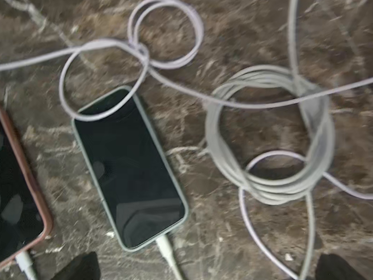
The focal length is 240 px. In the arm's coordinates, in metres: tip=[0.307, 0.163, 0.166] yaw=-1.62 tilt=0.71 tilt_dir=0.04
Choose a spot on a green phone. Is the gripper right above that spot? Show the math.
Green phone: at (130, 169)
Going straight down, the gripper lands at: (217, 219)
Gap right in the image ~ -0.087 m
Gap up in the image ~ 0.044 m
Image right, in the arm's axes = (cos(yaw), sin(yaw)) = (cos(-1.62), sin(-1.62)) = (-0.049, -0.999)
Image up, in the arm's axes = (-sin(yaw), cos(yaw)) = (0.999, -0.049)
Move = gap right * image right + gap up * image up = -0.087 * (-0.049, -0.999) + 0.044 * (0.999, -0.049) = (0.048, 0.085) m
Goal = tip + move = (0.307, 0.163) + (0.048, 0.085) = (0.355, 0.248) m
Length of the move = sqrt(0.048**2 + 0.085**2) = 0.098 m
Lined up (within 0.02 m)? 0.098 >= 0.02, so no
